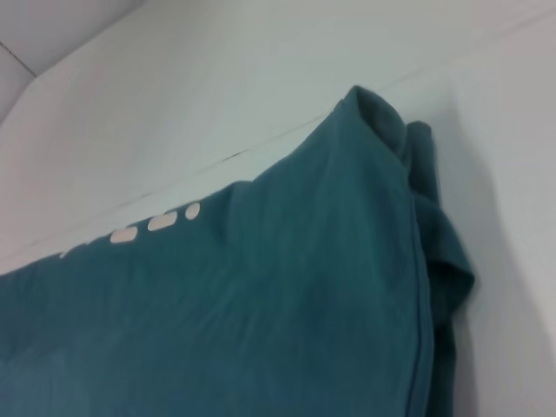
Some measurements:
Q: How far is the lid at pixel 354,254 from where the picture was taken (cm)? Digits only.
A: not found
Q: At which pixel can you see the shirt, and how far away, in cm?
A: 261,303, 31.7 centimetres
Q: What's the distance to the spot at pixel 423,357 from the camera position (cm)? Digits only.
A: 23.2
